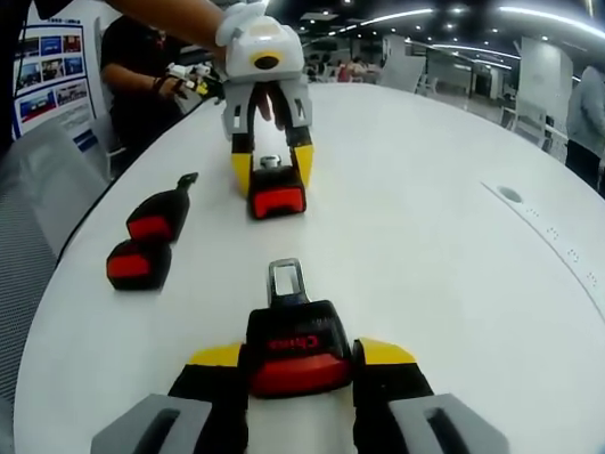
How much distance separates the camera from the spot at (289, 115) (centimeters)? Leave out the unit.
24.1
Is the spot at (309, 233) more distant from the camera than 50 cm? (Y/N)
N
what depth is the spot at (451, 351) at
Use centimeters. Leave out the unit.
11.3
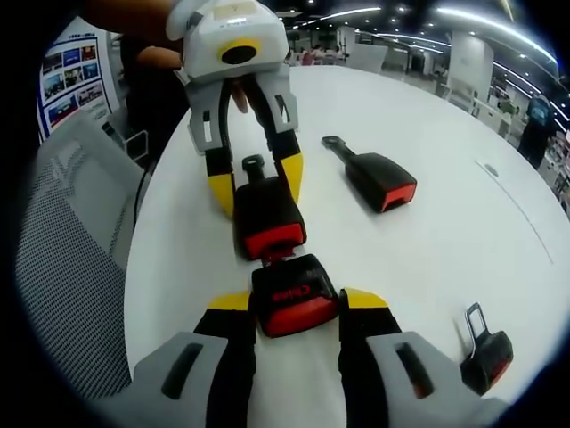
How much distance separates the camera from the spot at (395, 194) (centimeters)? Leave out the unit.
15.9
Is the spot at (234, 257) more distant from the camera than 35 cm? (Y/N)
N
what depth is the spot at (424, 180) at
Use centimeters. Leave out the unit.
21.1
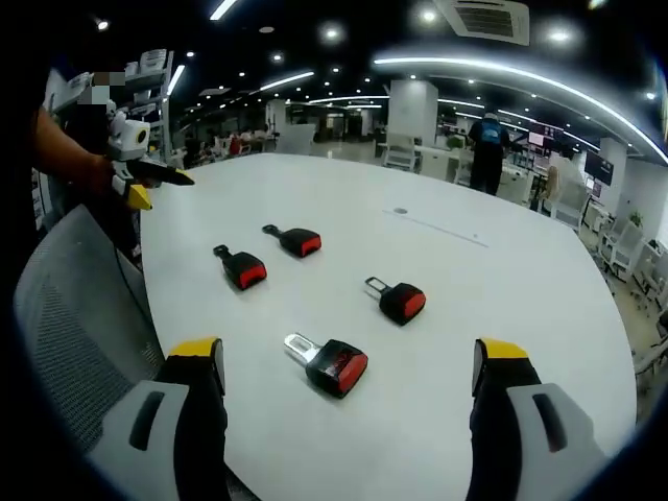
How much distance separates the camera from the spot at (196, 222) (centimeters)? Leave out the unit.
53.5
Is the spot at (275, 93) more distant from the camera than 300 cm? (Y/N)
Y
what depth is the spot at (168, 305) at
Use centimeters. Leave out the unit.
25.8
